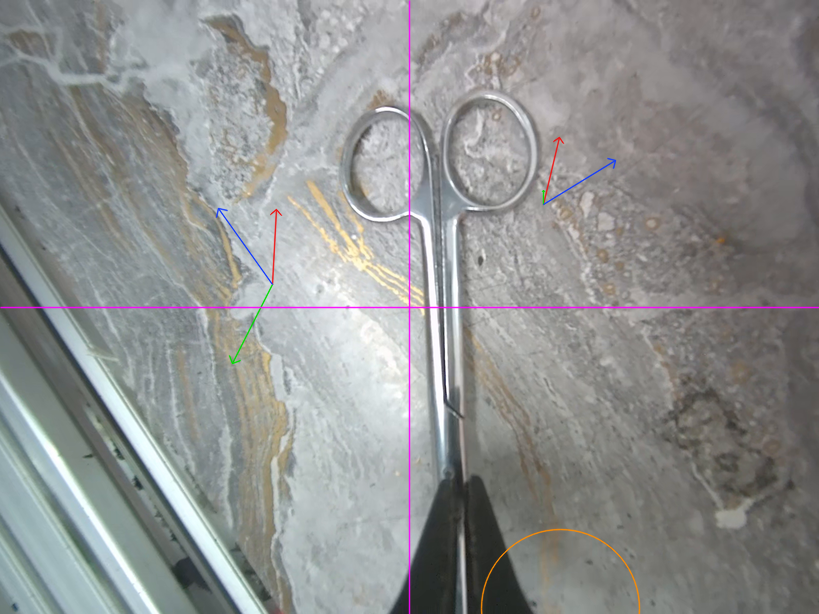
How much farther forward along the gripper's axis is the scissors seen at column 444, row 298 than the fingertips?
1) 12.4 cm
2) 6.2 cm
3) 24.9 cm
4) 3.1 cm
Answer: 4
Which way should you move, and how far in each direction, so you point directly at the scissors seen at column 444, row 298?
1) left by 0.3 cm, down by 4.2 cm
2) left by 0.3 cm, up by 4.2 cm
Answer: 2
